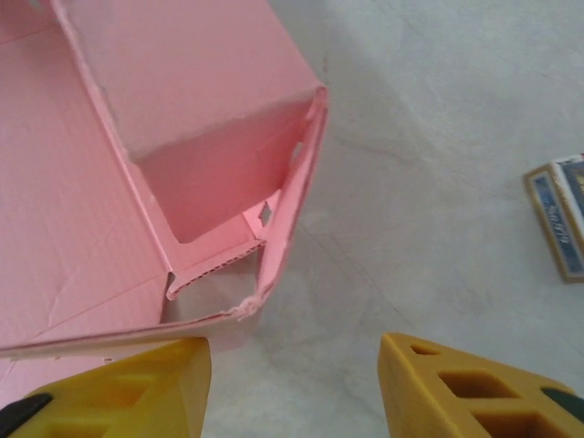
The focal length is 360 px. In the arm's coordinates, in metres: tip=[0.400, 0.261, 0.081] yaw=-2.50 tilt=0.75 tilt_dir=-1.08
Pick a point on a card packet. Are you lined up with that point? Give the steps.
Card packet: pixel (558, 214)
Where the gripper would land if lowered straight down: (272, 342)
Offset right in the picture ≈ 0.136 m
Offset up in the picture ≈ 0.057 m
Picture right, in the arm's axes = (cos(yaw), sin(yaw)) = (cos(-2.50), sin(-2.50)) = (-0.801, -0.598)
Picture up, in the arm's axes = (-sin(yaw), cos(yaw)) = (0.598, -0.801)
Move = offset right × picture right + offset up × picture up = 0.136 × (-0.801, -0.598) + 0.057 × (0.598, -0.801) = (-0.075, -0.127) m
Target = tip + move = (0.400, 0.261) + (-0.075, -0.127) = (0.325, 0.134) m
Distance to move = √((-0.075)² + (-0.127)²) = 0.147 m
Lined up (within 0.02 m)? 0.147 ≥ 0.02, so no
